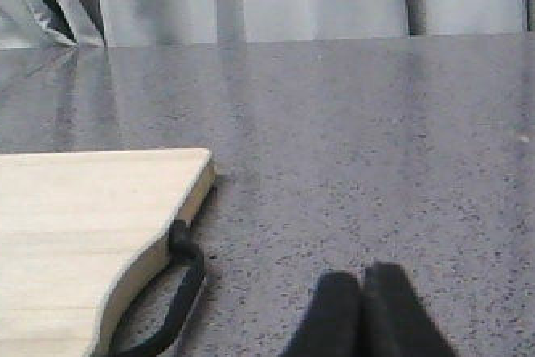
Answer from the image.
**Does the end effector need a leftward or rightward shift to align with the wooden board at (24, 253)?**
Left.

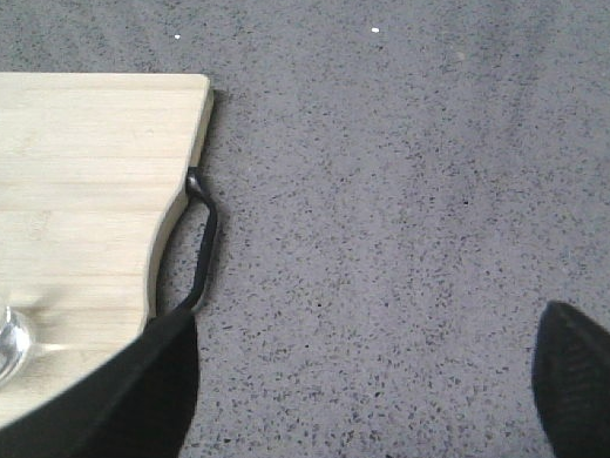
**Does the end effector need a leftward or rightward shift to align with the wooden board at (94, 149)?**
Left.

